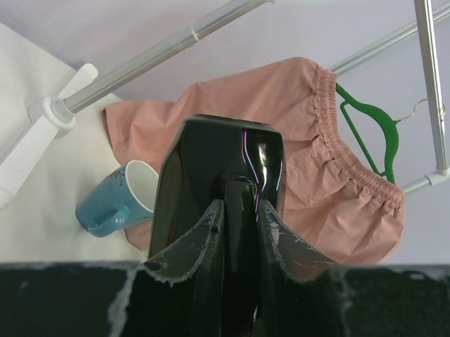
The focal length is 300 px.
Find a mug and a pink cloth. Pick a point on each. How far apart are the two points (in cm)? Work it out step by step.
Mug: at (115, 207), depth ≈ 37.6 cm
Pink cloth: at (343, 212), depth ≈ 53.3 cm
Gap in the image plane ≈ 33.4 cm
Depth gap = 53.3 - 37.6 = 15.7 cm
Straight-line distance = sqrt(gap in the image plane^2 + depth gap^2) = sqrt(33.4^2 + 15.7^2) = 36.9 cm
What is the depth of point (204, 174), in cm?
15.8
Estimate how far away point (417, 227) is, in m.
0.746
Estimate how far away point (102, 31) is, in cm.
53.6
